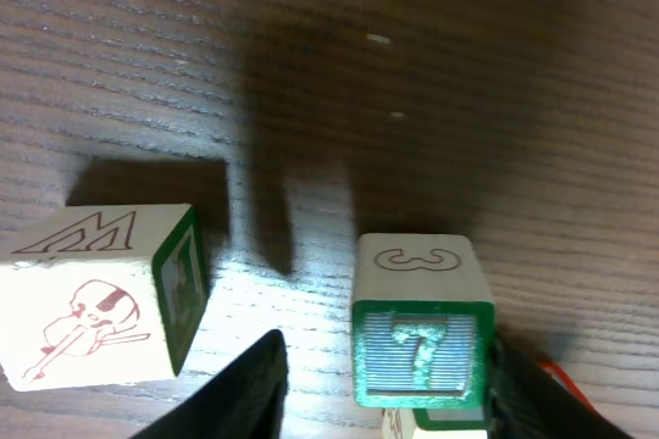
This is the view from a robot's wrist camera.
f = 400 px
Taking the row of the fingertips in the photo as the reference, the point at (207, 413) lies below it.
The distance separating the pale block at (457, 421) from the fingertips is 32 millimetres.
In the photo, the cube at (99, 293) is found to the left of the gripper.
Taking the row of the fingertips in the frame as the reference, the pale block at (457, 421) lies below it.
